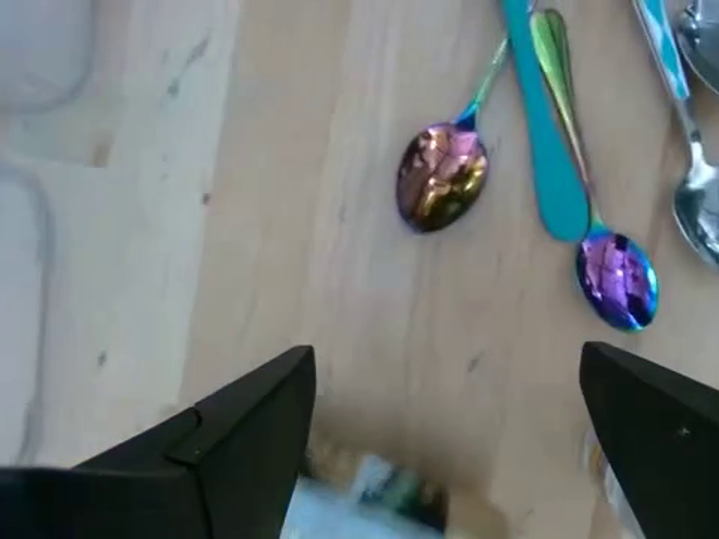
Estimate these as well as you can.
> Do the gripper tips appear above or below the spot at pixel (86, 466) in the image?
above
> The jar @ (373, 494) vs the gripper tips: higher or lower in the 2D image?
lower
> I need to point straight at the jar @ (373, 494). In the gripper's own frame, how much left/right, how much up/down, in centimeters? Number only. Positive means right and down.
(-2.2, 10.8)
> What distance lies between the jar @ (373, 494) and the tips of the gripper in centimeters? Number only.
13.0
